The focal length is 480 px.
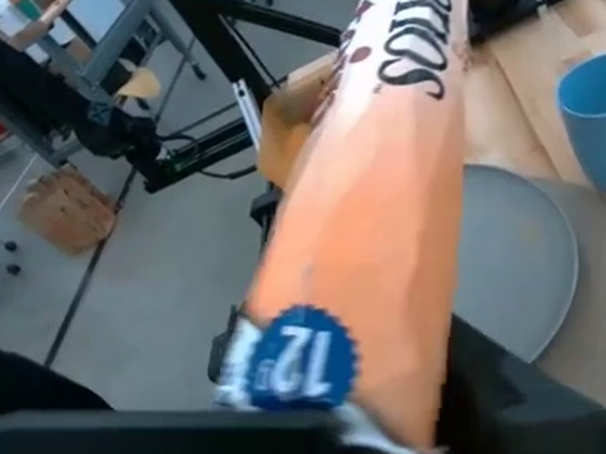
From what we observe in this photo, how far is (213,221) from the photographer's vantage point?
234.3cm

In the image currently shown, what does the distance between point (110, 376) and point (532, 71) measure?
1949 mm

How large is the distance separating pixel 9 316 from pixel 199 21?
2723mm

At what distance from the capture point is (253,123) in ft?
2.367

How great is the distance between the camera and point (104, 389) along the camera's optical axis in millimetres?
1963

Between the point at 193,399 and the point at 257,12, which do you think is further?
the point at 193,399

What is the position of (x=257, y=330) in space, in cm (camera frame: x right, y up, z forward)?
(-0.6, -1.4, 6.8)

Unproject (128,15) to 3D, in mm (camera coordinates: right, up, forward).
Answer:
(-1086, 1331, 3112)

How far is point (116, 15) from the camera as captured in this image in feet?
10.374

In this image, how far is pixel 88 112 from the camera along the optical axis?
0.738 metres

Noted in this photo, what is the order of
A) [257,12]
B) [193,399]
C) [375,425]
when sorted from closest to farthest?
1. [375,425]
2. [257,12]
3. [193,399]

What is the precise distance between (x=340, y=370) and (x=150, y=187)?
2.840 feet

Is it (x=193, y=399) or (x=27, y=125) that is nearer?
(x=193, y=399)

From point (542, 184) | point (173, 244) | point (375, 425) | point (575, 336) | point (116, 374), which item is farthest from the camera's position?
point (173, 244)

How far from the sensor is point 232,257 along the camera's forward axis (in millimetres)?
2085

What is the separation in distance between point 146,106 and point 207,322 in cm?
211.0

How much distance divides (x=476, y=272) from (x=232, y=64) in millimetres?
473

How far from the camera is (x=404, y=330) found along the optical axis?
6.7 centimetres

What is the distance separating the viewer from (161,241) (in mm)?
2469

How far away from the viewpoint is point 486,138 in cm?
52.9

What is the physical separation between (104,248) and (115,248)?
9.9 centimetres

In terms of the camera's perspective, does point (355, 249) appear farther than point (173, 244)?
No

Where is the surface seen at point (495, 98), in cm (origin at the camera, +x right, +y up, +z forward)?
(23.4, 15.6, 56.3)
